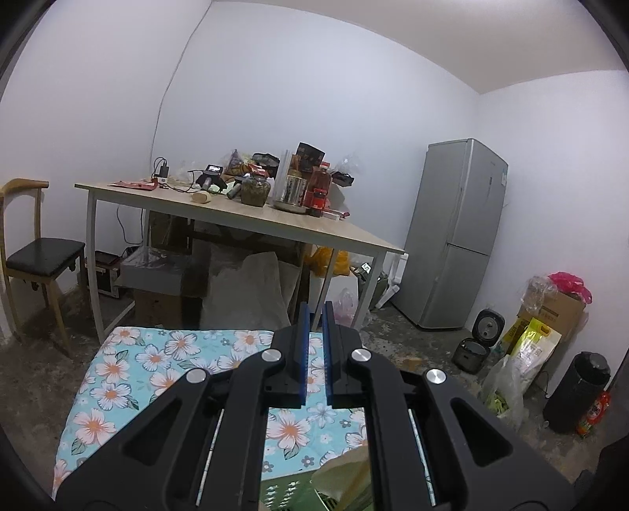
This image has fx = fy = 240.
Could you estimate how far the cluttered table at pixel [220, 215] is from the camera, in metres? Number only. 0.682
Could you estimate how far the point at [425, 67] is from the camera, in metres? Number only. 1.865
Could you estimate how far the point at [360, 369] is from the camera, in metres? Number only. 0.073
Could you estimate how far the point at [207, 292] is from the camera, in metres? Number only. 1.034
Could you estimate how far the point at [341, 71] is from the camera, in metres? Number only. 1.762
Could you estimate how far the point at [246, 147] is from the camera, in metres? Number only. 1.807
